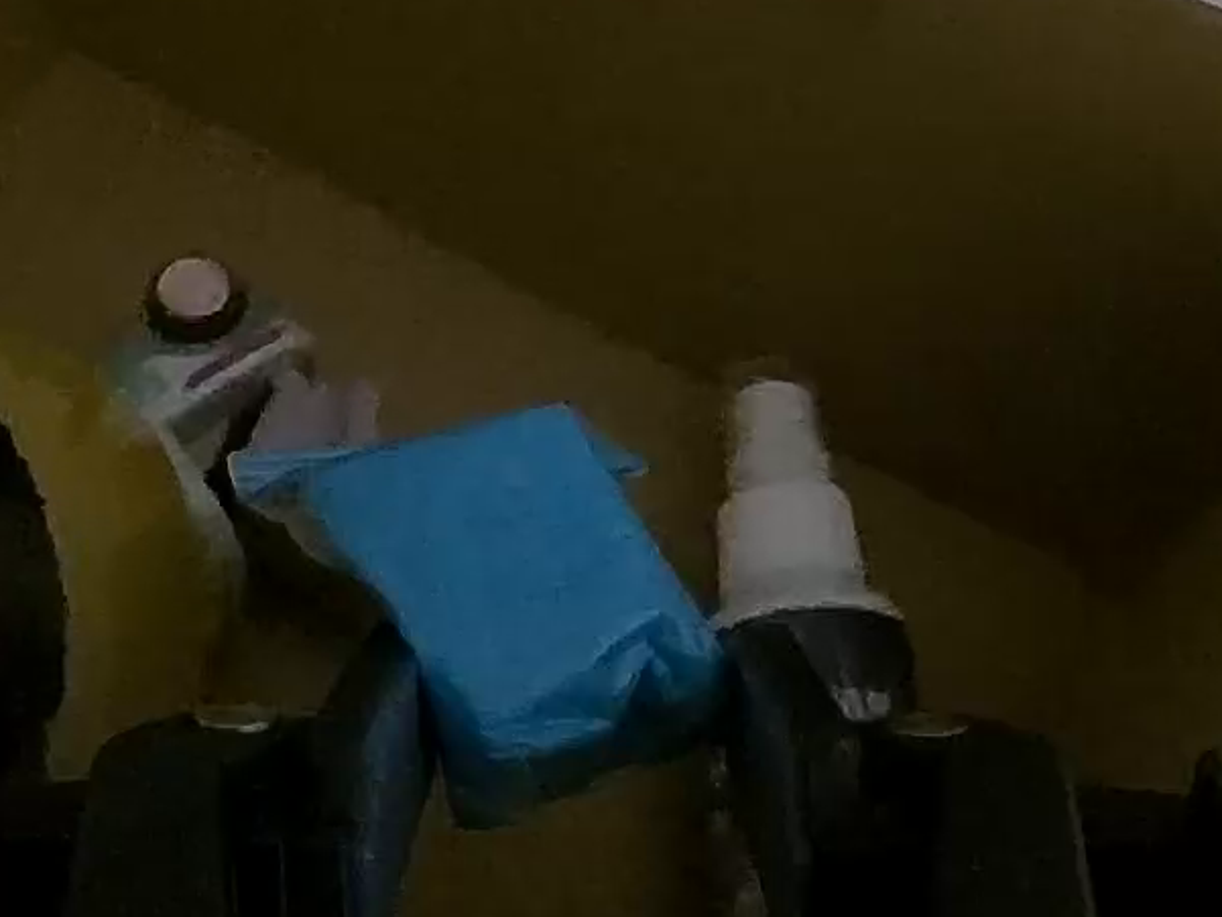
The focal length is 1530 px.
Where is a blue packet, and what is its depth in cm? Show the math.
Pixel: (533, 582)
Endpoints: (417, 438), (585, 786)
Size in the image = √((585 - 417)² + (786 - 438)²) = 386 px
True size ≈ 3.6 cm
Depth = focal length × true size / size in the image = 1530 × 3.6 / 386 = 14.3 cm
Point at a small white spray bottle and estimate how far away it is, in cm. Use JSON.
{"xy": [787, 513], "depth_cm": 22.6}
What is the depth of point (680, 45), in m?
0.217
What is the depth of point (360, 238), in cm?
27.8
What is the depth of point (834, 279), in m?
0.232
